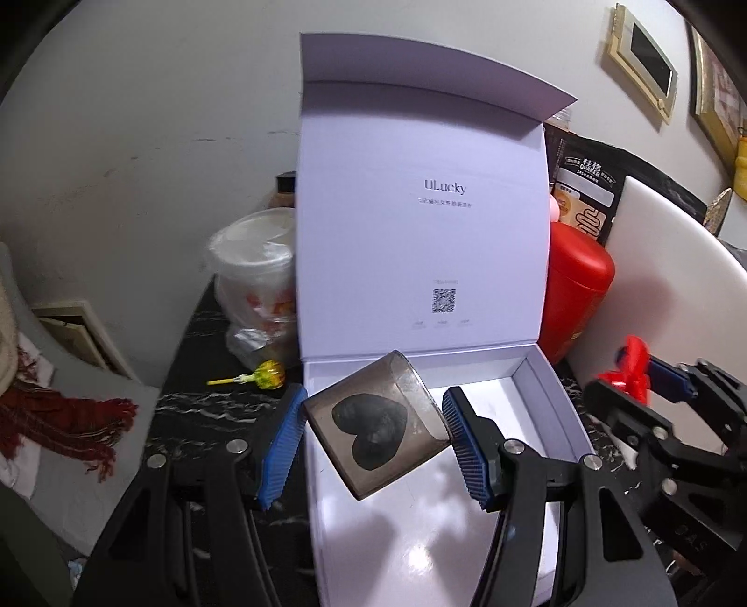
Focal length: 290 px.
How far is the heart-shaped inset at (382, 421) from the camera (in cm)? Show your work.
True size: about 2.1 cm
Edges: (355, 436), (406, 409)
Size in pixels = sqrt((406 - 355)^2 + (436 - 409)^2) = 58 px
Distance = focal length * true size / size in pixels = 290 * 2.1 / 58 = 10.5 cm
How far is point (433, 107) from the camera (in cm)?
18.2
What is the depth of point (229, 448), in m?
0.071
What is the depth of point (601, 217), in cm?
25.3
